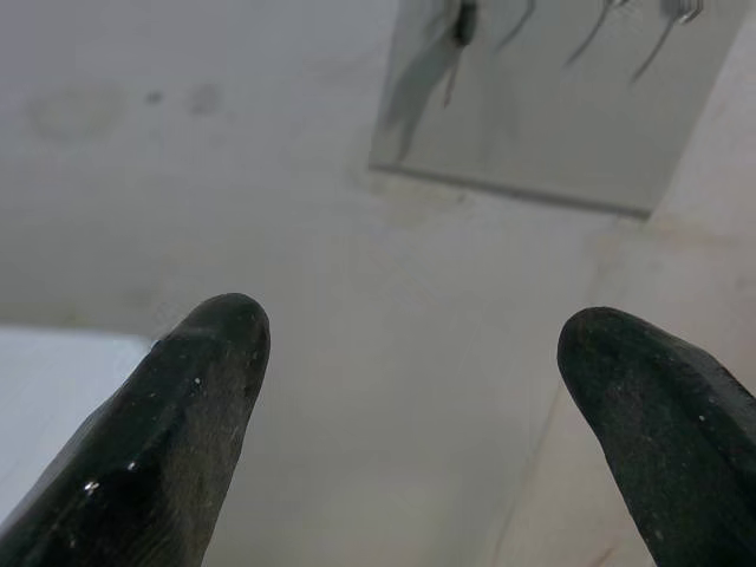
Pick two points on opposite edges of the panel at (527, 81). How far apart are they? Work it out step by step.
Physical span ≈ 29.0 cm
Endpoints: (388, 59), (703, 110)
Apparent span = sqrt((703 - 388)^2 + (110 - 59)^2) = 319 px
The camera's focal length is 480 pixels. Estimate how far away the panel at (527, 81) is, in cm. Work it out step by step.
Distance from the camera = focal length * physical span / apparent span = 480 * 29.0 / 319 = 43.6 cm
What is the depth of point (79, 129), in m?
0.406
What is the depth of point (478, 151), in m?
0.429
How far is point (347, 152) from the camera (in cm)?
42.5
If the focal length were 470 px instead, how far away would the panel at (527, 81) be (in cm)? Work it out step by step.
Distance from the camera = focal length * physical span / apparent span = 470 * 29.0 / 319 = 42.7 cm
